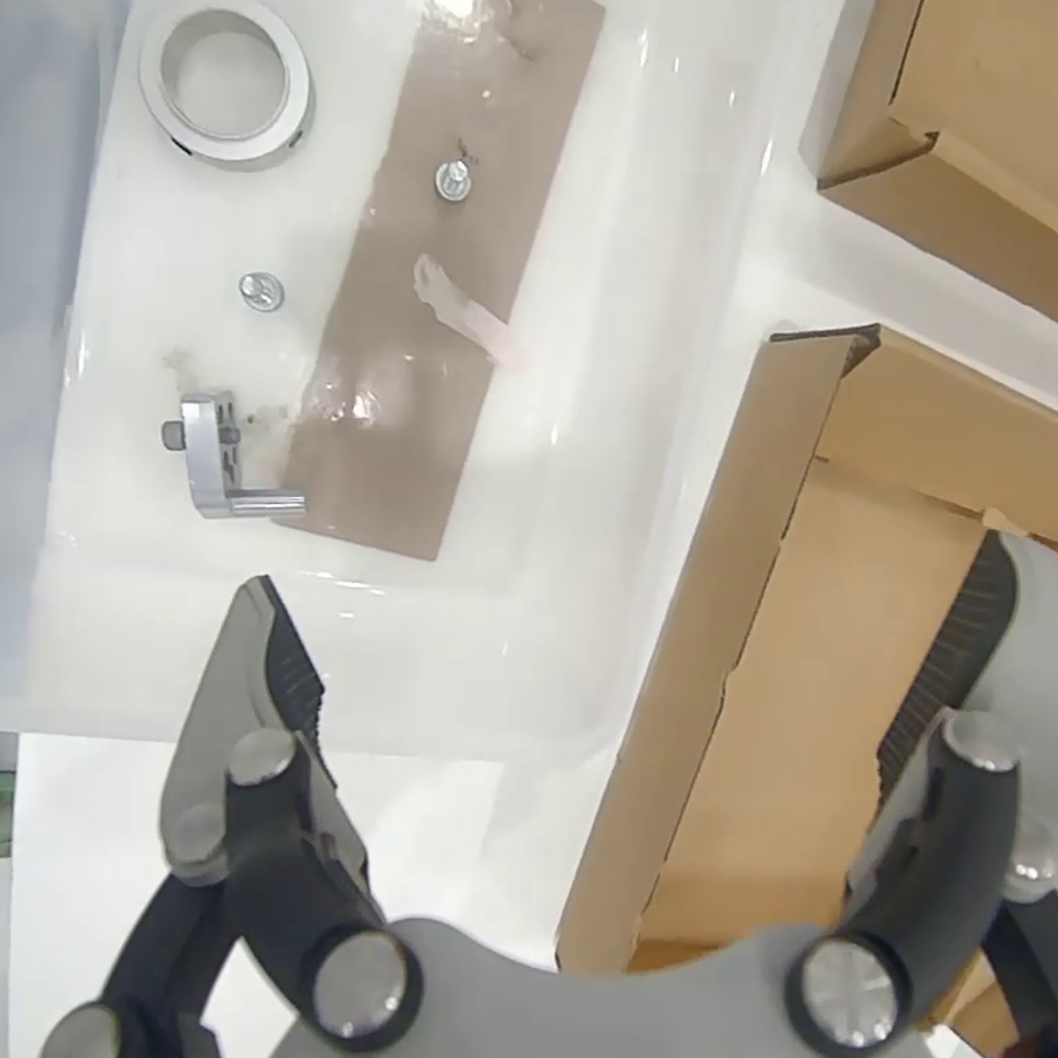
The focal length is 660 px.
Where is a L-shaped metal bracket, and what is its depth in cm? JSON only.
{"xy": [220, 479], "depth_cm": 21.3}
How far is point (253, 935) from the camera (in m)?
0.066
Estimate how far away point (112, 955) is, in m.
0.266
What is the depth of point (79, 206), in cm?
19.8
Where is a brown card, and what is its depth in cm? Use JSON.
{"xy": [504, 64], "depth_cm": 22.7}
